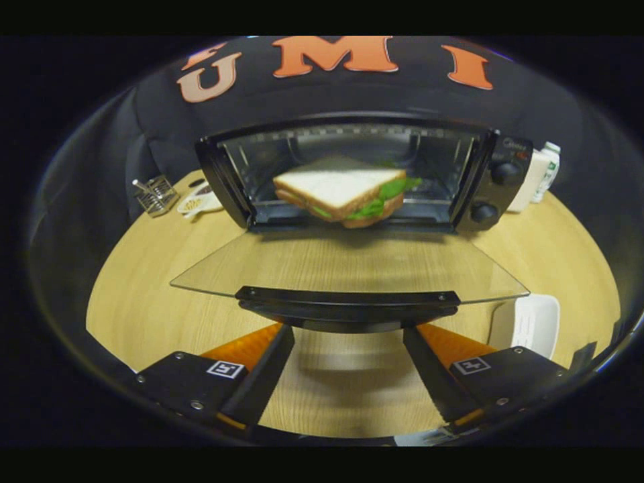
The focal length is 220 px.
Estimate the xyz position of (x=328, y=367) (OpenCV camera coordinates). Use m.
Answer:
(0.003, 0.147, 0.189)

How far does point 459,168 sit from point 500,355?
0.725 ft

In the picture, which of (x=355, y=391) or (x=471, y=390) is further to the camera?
(x=355, y=391)

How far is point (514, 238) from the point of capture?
0.853 ft

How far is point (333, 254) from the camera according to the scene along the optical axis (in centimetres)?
30.0

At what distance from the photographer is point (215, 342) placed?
23.2cm

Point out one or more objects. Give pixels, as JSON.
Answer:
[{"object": "small wire rack", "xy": [155, 194]}, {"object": "white tray", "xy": [532, 323]}, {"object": "toaster oven", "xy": [357, 146]}, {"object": "wooden worktop", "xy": [556, 248]}]

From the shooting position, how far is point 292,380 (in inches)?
7.29

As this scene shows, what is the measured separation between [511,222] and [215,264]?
1.712ft

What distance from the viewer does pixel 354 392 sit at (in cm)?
16.3

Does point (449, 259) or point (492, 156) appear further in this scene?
point (449, 259)

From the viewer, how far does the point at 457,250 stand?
26.6cm

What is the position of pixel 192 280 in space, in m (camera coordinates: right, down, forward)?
(-0.216, 0.070, 0.314)

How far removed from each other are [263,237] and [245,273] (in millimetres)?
78

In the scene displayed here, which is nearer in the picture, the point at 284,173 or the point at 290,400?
the point at 290,400

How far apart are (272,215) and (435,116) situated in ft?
0.86

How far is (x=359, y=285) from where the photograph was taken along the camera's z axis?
0.26 metres

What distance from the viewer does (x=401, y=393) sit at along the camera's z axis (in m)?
0.15
